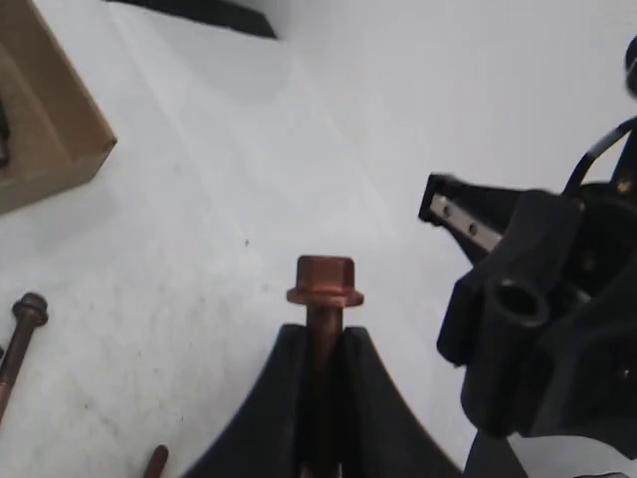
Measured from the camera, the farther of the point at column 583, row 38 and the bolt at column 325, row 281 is the point at column 583, row 38.
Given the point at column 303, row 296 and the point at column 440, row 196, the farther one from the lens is the point at column 440, row 196.
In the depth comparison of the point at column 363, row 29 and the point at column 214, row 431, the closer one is the point at column 214, row 431.
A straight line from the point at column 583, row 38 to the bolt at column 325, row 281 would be 44.6 centimetres long.
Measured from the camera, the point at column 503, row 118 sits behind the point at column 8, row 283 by 22.5 centimetres.
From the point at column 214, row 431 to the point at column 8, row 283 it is 14.6 centimetres.
